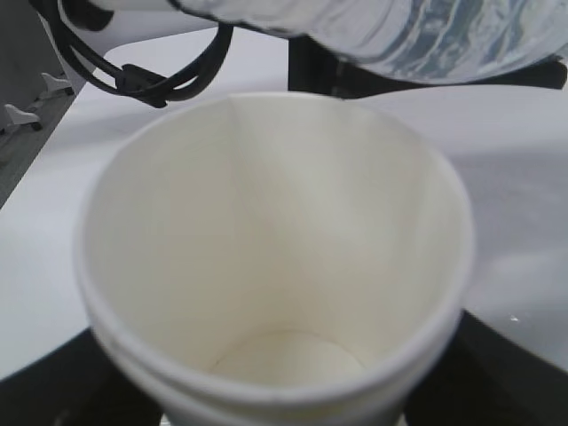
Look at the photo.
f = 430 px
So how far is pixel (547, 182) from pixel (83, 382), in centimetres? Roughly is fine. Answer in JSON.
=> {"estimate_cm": 25}
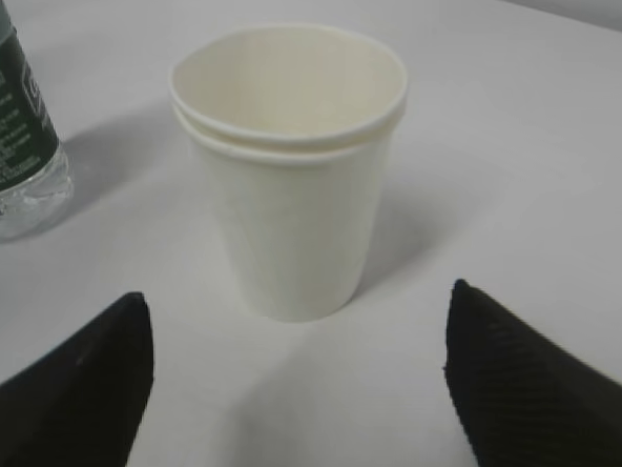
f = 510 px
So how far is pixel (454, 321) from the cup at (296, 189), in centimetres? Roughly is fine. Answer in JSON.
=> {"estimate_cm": 5}
